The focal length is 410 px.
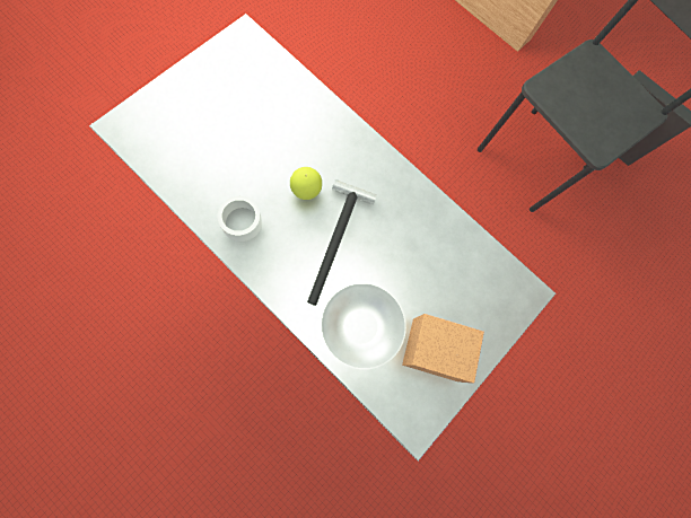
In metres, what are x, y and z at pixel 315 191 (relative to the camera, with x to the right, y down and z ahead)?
(-0.070, -0.160, 0.969)

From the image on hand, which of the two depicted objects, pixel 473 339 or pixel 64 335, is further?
pixel 64 335

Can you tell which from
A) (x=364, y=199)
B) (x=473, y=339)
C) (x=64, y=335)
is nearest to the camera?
(x=473, y=339)

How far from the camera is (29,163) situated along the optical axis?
5.859 feet

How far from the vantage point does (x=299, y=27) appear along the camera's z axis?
6.892ft

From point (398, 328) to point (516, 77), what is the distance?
1.81m

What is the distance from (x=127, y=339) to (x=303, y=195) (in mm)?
1127

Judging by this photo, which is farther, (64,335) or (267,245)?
(64,335)

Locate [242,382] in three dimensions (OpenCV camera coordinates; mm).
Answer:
(-413, 493, 1635)

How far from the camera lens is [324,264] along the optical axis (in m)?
0.95

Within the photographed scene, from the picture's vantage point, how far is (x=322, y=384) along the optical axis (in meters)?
1.66

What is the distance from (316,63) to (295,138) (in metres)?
1.20

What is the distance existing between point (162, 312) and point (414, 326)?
3.879 feet

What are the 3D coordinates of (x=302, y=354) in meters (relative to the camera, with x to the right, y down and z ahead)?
(-0.178, 0.395, 1.684)

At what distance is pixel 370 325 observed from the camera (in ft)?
3.11

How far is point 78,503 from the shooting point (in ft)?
4.84

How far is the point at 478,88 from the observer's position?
82.83 inches

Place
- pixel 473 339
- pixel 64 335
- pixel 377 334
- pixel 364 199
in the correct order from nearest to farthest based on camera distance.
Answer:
pixel 473 339 < pixel 377 334 < pixel 364 199 < pixel 64 335

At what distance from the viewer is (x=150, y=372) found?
5.287ft

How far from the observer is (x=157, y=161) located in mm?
1007

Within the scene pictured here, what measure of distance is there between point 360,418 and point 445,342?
0.92 meters

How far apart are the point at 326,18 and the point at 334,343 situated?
188.1cm
